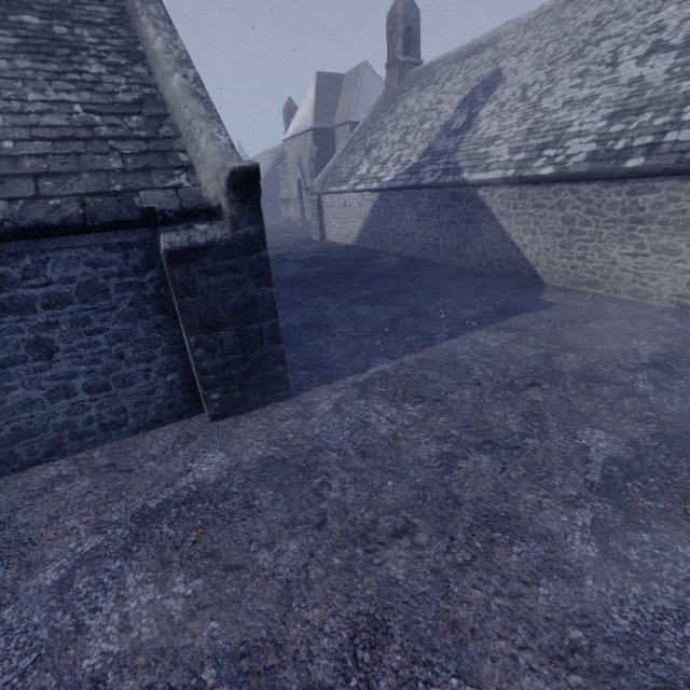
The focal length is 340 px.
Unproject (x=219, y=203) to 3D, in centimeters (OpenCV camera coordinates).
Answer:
(-152, -172, 418)

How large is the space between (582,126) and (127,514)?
41.7 ft

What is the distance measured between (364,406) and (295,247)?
17.0 m

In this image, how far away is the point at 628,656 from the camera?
229cm

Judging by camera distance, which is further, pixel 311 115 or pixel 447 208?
pixel 311 115

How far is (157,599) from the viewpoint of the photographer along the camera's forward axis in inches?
111

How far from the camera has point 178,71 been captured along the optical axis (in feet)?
15.7

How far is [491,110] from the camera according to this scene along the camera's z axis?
1258 cm

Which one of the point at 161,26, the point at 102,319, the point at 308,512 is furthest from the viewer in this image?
the point at 161,26

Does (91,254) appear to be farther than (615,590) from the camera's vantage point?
Yes

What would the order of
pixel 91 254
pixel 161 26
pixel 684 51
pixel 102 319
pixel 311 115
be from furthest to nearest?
pixel 311 115, pixel 684 51, pixel 161 26, pixel 102 319, pixel 91 254

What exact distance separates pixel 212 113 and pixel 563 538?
20.5 ft

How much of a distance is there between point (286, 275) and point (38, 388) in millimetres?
10108

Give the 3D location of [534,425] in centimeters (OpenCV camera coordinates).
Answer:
(244, 104, 445)

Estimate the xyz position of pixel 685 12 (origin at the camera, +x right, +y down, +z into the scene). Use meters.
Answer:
(8.77, -8.57, 8.89)

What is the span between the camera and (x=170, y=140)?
4535mm

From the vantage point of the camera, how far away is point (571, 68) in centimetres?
1072

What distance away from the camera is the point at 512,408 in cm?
481

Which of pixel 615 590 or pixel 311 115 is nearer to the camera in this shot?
pixel 615 590

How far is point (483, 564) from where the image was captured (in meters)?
2.90

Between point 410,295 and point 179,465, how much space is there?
295 inches

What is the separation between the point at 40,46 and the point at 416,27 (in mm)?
23220

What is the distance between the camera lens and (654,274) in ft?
25.6
